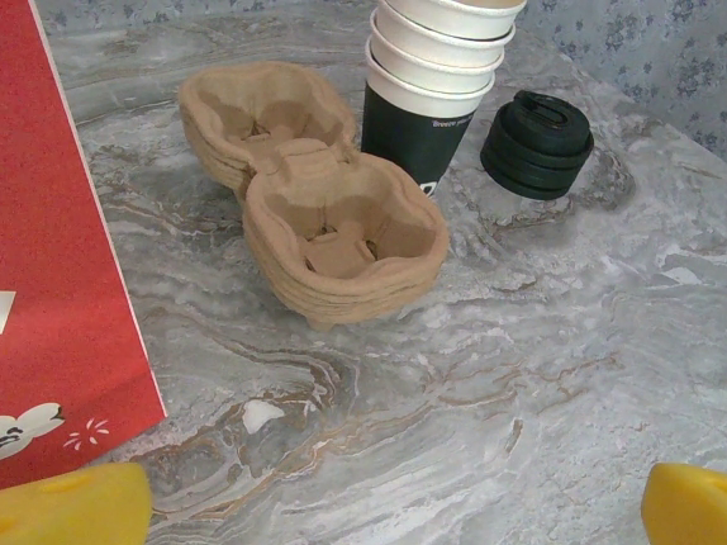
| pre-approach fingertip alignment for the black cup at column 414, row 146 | Right 1.3 cm, then up 2.3 cm. |
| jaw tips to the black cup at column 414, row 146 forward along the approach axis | 28.3 cm. |
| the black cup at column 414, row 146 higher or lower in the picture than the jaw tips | Higher. |
